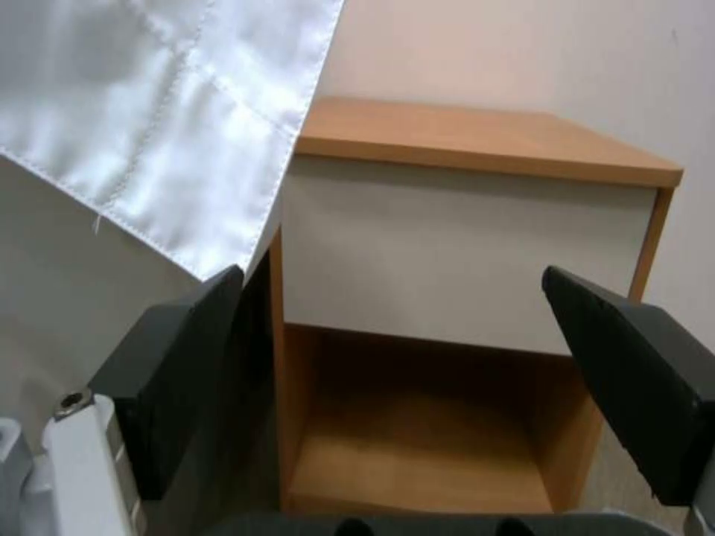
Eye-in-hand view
Camera-to-table @ [462, 223] range? Answer in a sentence.
The depth is 359mm.

The spot at [634, 247] — depth? Tell me briefly.
352mm, roughly.

closer one? the spot at [637, 217] / the spot at [555, 409]
Answer in a sentence.
The nearer one is the spot at [637, 217].

For the spot at [379, 42] and the spot at [39, 162], whose distance to the camera is larger? Answer in a sentence.
The spot at [379, 42] sits farther back.

Say the depth of the spot at [401, 449]. Answer in a sentence.
I'd estimate 595mm.

Tell me the distance between the spot at [634, 247] and the spot at [401, 449]. Answer in a sentence.
The distance is about 394mm.

How far does the spot at [494, 489] lie from the point of view of this shot? Tell me briefly.
About 552mm from the camera.

